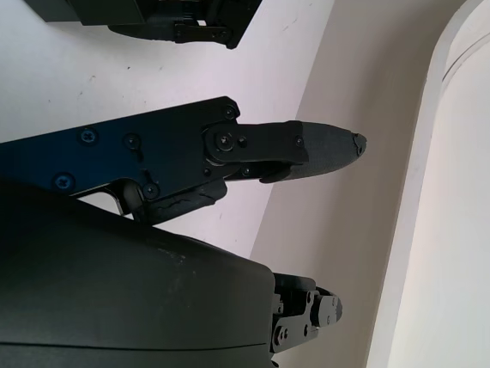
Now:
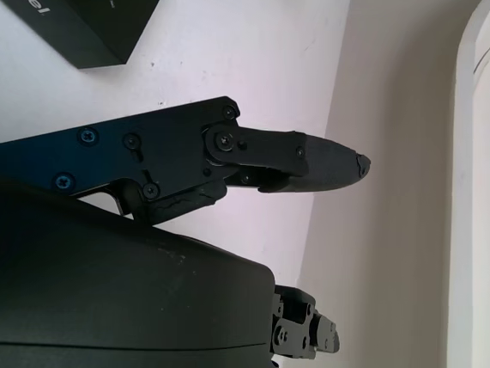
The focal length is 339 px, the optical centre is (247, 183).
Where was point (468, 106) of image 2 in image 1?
[433, 104]
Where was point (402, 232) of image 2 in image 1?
[354, 214]
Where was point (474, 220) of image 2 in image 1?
[421, 211]
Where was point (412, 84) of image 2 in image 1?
[387, 75]
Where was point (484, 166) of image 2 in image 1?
[438, 163]
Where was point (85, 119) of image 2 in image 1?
[49, 72]
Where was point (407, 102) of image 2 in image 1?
[380, 92]
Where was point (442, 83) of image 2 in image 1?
[415, 79]
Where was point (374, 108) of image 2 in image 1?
[348, 94]
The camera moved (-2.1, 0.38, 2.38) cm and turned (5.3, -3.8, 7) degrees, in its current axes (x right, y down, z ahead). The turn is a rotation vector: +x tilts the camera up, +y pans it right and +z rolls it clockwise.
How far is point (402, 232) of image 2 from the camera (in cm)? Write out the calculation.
Same point in image 1: (354, 214)
Lens distortion: small
Corrected for the turn = (354, 214) rotated by (-5.3, 3.8, -7) degrees = (386, 232)
Parallax in x = 386 - 402 = -16 px
Pixels from centre = 386 - 247 = 139 px
Depth = (focal length * move right - pixels from centre * move ahead) / parallax = (339 * (-2.1) - 139 * 2.38) / (-16) = (-711.9 - 330.82) / (-16) = -1042.72 / (-16) = 65.2 cm
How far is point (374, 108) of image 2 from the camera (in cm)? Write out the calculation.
Same point in image 1: (348, 94)
Lens distortion: small
Corrected for the turn = (348, 94) rotated by (-5.3, 3.8, -7) degrees = (361, 112)
Parallax in x = 361 - 374 = -13 px
Pixels from centre = 361 - 247 = 114 px
Depth = (focal length * move right - pixels from centre * move ahead) / parallax = (339 * (-2.1) - 114 * 2.38) / (-13) = (-711.9 - 271.32) / (-13) = -983.22 / (-13) = 75.6 cm
